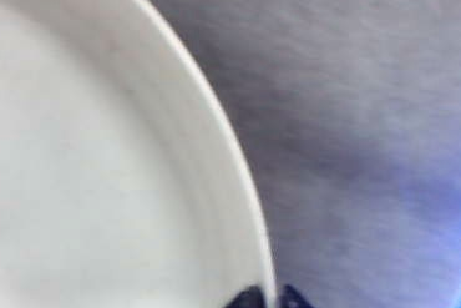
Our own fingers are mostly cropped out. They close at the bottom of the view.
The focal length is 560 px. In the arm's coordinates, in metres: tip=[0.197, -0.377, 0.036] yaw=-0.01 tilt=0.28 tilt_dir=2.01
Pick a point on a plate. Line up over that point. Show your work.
Plate: pixel (64, 213)
Going straight down, the gripper lands at: (268, 304)
Gap right in the image ≈ -0.059 m
Gap up in the image ≈ 0.018 m
Image right, in the arm's axes = (cos(yaw), sin(yaw)) = (cos(-0.01), sin(-0.01)) = (1.000, -0.010)
Image up, in the arm's axes = (-sin(yaw), cos(yaw)) = (0.010, 1.000)
Move = gap right · image right + gap up · image up = -0.059 · (1.000, -0.010) + 0.018 · (0.010, 1.000) = (-0.059, 0.019) m
New position = tip + move = (0.197, -0.377) + (-0.059, 0.019) = (0.138, -0.358) m
Distance to move = √((-0.059)² + 0.019²) = 0.062 m
Already lined up (within 0.02 m)? 0.062 ≥ 0.02, so no
